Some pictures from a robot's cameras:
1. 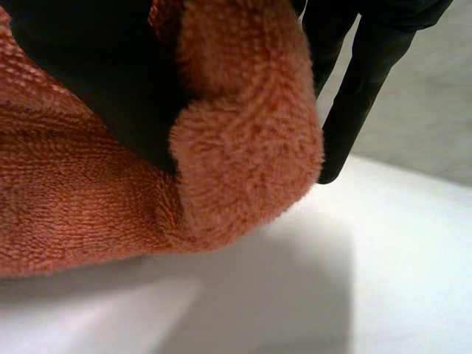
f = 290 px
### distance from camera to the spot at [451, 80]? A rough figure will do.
481 millimeters

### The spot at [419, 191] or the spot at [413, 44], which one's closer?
the spot at [419, 191]

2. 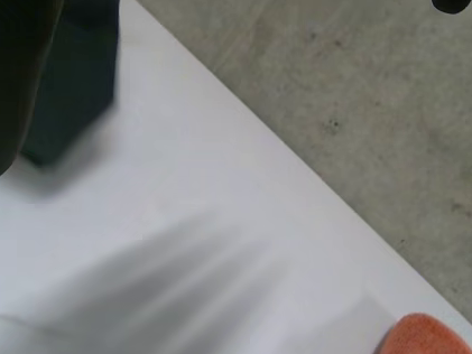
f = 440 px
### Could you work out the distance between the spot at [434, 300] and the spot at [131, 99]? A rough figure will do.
471 millimeters

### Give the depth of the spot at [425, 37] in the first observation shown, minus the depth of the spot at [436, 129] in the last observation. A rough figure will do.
-112 millimeters

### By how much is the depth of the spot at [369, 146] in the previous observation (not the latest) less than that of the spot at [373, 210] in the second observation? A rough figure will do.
101 millimeters

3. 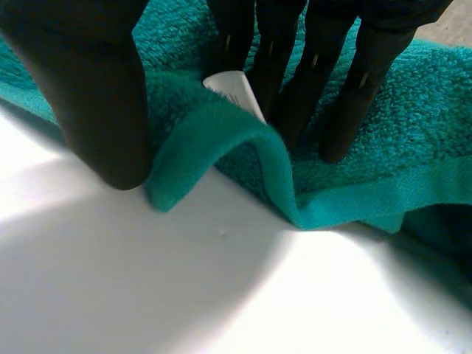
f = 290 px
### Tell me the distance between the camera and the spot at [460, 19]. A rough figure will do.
522 millimeters

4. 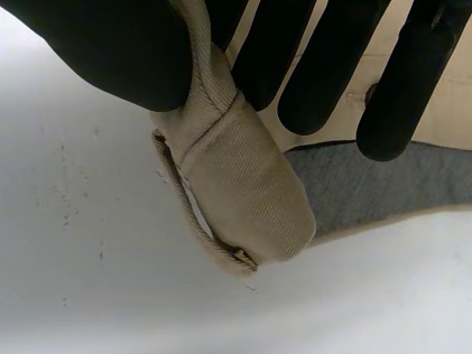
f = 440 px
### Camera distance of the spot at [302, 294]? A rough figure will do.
201 millimeters

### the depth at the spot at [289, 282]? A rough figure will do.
199 millimeters

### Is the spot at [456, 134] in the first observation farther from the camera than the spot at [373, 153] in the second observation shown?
nope

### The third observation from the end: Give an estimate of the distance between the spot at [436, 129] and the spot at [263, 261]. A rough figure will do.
341 millimeters

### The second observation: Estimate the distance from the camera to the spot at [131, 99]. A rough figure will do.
477 millimeters

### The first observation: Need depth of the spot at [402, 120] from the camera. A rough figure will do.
523 millimeters

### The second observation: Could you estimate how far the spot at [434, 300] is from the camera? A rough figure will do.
598 millimeters

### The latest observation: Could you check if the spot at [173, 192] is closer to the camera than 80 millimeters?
nope

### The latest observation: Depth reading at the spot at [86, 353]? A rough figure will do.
171 millimeters

